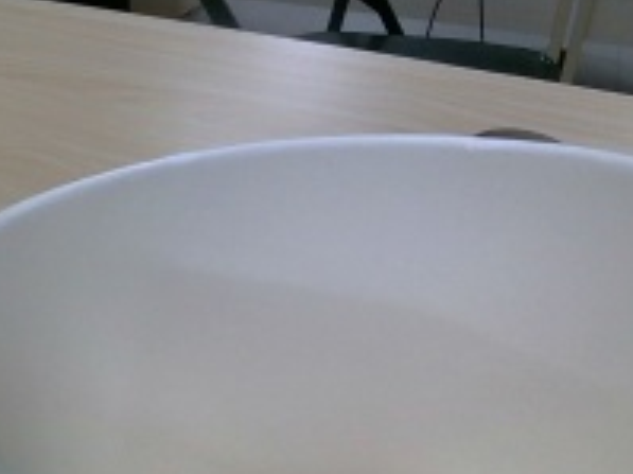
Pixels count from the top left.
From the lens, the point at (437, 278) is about 12.5 centimetres away.
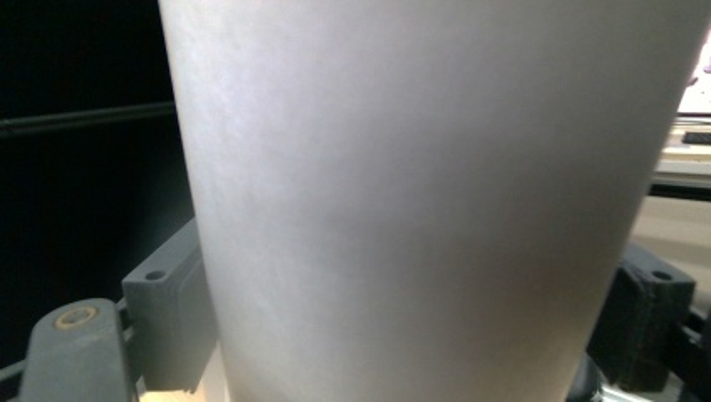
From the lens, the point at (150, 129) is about 120.6 centimetres away.
